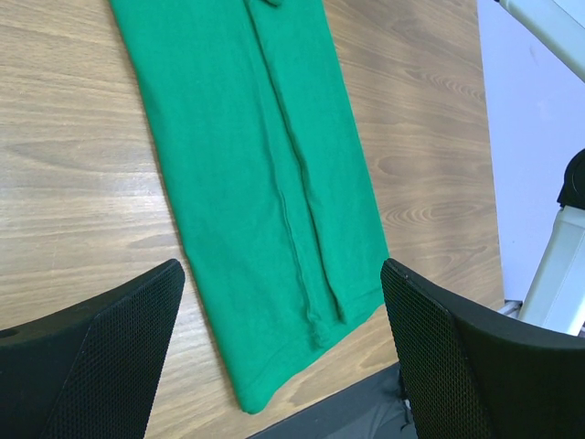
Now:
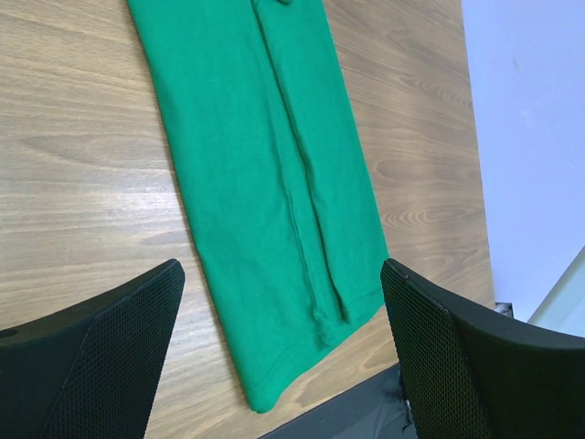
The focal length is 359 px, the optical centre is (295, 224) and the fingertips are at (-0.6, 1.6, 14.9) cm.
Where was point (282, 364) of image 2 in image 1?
[274, 365]
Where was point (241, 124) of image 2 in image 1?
[232, 126]
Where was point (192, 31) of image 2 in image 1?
[179, 31]
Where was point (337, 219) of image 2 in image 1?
[334, 219]
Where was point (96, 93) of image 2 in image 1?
[82, 98]
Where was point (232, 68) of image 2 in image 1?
[222, 67]
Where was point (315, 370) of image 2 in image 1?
[309, 370]
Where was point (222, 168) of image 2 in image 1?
[212, 171]
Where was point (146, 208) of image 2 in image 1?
[134, 211]
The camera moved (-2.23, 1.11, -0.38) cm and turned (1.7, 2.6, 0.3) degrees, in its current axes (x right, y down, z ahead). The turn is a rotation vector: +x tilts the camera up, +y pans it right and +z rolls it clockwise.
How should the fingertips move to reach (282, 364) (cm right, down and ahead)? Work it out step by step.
Same point in image 1: (274, 365)
Lens distortion: small
Corrected for the turn = (274, 365) rotated by (-1.7, -2.6, -0.3) degrees = (258, 378)
Parallax in x = 258 - 282 = -24 px
Pixels from centre = 258 - 295 = -37 px
Depth = (focal length · move right - pixels from centre · move ahead) / parallax = (359 · (-2.23) - (-37) · (-0.38)) / (-24) = (-800.57 - 14.06) / (-24) = -814.63 / (-24) = 33.9 cm
Right of the camera = (x - centre x) · depth / focal length = (282 - 295) · 33.9 / 359 = -1.2 cm
Down from the camera = (y - centre y) · depth / focal length = (364 - 224) · 33.9 / 359 = 13.2 cm
Offset = (right, down, depth) - fingertips = (-1.2, 13.2, 33.9) - (-0.6, 1.6, 14.9) = (-0.6, 11.6, 19.0) cm
Between the fingers? no
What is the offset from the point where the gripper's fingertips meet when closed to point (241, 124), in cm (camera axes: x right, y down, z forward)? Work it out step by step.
Same point in image 1: (232, 126)
Lens distortion: small
Corrected for the turn = (232, 126) rotated by (-1.7, -2.6, -0.3) degrees = (215, 137)
Parallax in x = 215 - 241 = -26 px
Pixels from centre = 215 - 295 = -80 px
Depth = (focal length · move right - pixels from centre · move ahead) / parallax = (359 · (-2.23) - (-80) · (-0.38)) / (-26) = (-800.57 - 30.4) / (-26) = -830.97 / (-26) = 32.0 cm
Right of the camera = (x - centre x) · depth / focal length = (241 - 295) · 32.0 / 359 = -4.8 cm
Down from the camera = (y - centre y) · depth / focal length = (124 - 224) · 32.0 / 359 = -8.9 cm
Offset = (right, down, depth) - fingertips = (-4.8, -8.9, 32.0) - (-0.6, 1.6, 14.9) = (-4.2, -10.5, 17.1) cm
Between the fingers? no
